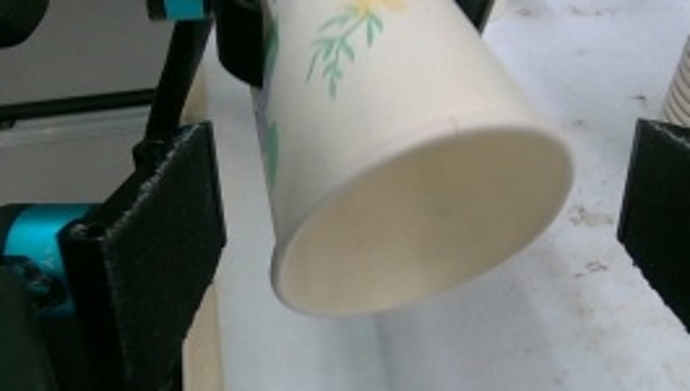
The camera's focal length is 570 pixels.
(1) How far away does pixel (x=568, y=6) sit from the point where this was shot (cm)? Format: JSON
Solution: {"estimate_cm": 42.9}
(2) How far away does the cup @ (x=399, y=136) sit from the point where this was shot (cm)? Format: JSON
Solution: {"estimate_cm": 9.6}
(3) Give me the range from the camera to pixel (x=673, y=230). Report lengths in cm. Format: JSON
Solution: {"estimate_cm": 9.2}
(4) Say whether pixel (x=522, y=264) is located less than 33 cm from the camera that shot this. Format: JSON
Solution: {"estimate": true}
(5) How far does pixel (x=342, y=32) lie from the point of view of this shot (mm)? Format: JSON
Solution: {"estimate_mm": 114}
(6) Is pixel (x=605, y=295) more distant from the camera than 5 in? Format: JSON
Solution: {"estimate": true}
